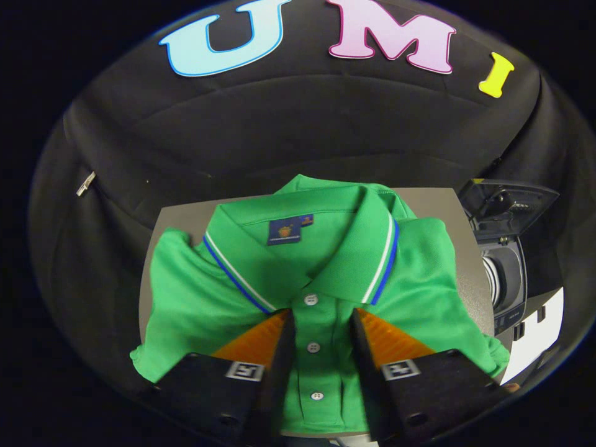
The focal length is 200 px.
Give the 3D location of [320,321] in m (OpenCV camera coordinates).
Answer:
(0.013, 0.075, 0.120)

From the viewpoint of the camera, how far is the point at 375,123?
57.1 cm

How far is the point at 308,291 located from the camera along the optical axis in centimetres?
13.8

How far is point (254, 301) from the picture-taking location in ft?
0.47

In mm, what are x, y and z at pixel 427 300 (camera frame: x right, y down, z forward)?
(93, 64, 117)

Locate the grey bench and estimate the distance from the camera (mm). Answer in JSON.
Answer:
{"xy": [432, 201], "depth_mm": 205}

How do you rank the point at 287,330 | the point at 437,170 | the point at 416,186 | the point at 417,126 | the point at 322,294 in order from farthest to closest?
the point at 416,186 > the point at 437,170 > the point at 417,126 > the point at 322,294 > the point at 287,330

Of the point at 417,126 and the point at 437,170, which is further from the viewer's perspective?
the point at 437,170

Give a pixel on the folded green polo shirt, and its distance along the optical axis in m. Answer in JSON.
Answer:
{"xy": [308, 279], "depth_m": 0.146}

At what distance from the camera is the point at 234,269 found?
0.527ft

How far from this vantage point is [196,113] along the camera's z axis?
0.48 meters

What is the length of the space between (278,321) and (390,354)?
72 millimetres

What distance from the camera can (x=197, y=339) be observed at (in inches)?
4.86

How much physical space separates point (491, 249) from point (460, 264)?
0.39 metres

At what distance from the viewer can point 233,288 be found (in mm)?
156

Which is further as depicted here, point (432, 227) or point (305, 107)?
point (305, 107)

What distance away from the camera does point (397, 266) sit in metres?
0.14

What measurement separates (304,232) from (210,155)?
2.134 ft

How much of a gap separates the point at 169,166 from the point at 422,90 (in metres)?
0.94
